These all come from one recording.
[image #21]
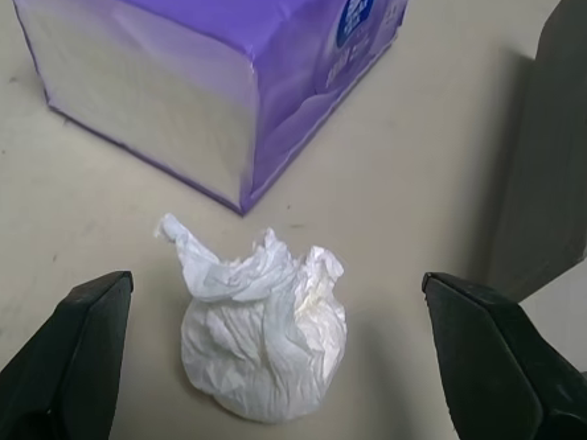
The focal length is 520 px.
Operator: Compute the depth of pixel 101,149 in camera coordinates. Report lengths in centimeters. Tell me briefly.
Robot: It's about 19.2 centimeters away.
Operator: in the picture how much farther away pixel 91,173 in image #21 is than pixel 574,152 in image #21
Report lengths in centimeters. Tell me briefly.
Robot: About 4.7 centimeters.
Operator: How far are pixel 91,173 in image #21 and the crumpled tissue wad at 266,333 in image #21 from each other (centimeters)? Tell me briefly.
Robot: The distance is about 10.4 centimeters.
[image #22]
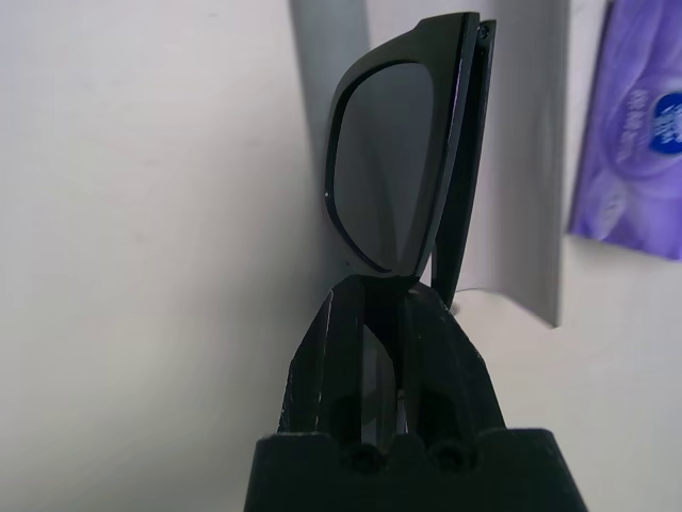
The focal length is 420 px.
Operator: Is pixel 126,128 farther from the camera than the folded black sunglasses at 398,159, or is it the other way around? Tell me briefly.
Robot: Pixel 126,128, by depth.
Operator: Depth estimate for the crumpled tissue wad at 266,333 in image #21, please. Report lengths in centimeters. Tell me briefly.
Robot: It's about 11.9 centimeters away.
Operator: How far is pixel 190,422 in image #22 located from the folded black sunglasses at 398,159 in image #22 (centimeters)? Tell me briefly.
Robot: Best guess: 15.3 centimeters.
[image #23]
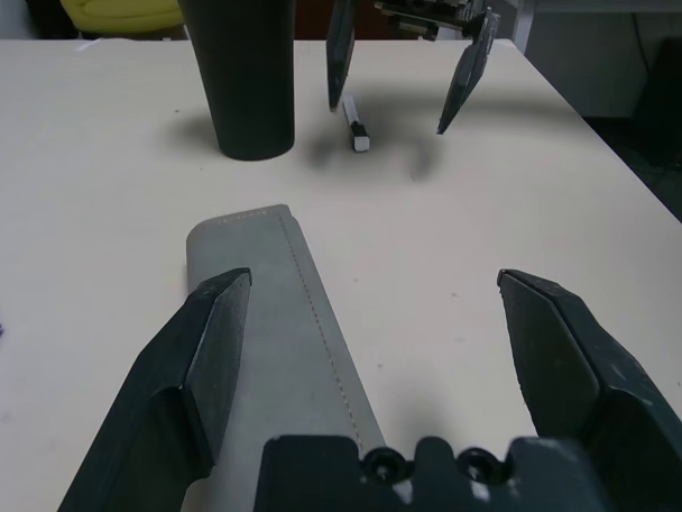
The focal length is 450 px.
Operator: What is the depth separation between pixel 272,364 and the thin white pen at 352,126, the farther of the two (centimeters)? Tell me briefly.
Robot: That's about 20.6 centimeters.
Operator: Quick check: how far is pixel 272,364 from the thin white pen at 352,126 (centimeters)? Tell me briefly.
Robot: My estimate is 25.3 centimeters.
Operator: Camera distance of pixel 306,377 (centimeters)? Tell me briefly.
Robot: Depth: 15.0 centimeters.
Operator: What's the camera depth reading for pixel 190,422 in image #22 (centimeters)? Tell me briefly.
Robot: Close to 18.9 centimeters.
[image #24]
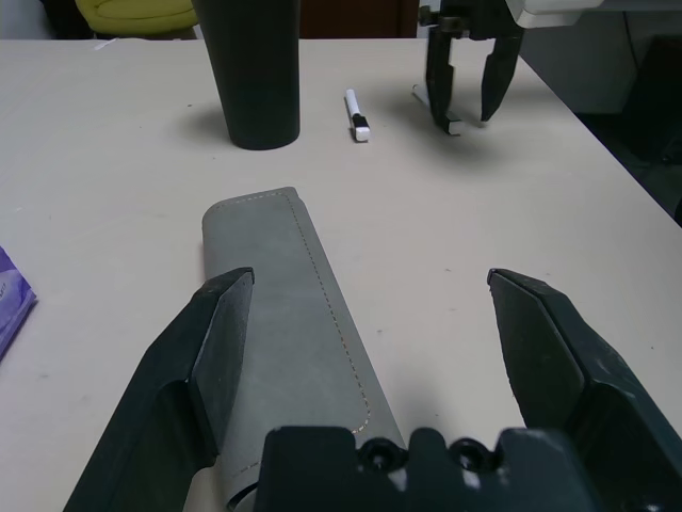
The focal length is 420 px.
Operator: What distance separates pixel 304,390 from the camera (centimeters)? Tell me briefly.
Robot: Its depth is about 14.2 centimeters.
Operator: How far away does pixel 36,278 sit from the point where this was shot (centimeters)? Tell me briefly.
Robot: I'd estimate 22.7 centimeters.
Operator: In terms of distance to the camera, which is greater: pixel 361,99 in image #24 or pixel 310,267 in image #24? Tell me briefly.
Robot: Pixel 361,99 in image #24.
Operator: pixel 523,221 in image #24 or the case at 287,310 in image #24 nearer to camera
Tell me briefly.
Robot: Should be the case at 287,310 in image #24.
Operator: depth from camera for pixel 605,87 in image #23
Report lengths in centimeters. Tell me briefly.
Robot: It's about 198.4 centimeters away.
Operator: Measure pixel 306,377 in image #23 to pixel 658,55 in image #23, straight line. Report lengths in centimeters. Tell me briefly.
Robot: Roughly 239.6 centimeters.
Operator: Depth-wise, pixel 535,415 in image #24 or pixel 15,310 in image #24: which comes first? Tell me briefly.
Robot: That would be pixel 535,415 in image #24.
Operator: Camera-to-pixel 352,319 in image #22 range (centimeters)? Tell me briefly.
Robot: 10.1 centimeters, roughly.
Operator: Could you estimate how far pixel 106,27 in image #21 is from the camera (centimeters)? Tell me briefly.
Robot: Estimated at 15.1 centimeters.
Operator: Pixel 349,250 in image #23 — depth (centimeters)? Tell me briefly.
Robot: That's 24.8 centimeters.
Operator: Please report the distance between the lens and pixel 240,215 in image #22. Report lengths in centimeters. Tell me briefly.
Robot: Roughly 17.2 centimeters.
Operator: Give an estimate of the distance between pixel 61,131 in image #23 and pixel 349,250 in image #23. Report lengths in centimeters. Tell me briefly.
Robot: Best guess: 30.3 centimeters.
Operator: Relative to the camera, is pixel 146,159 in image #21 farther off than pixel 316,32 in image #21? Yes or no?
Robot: yes
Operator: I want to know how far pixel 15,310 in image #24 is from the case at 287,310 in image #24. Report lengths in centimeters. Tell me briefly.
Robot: It comes to 13.1 centimeters.
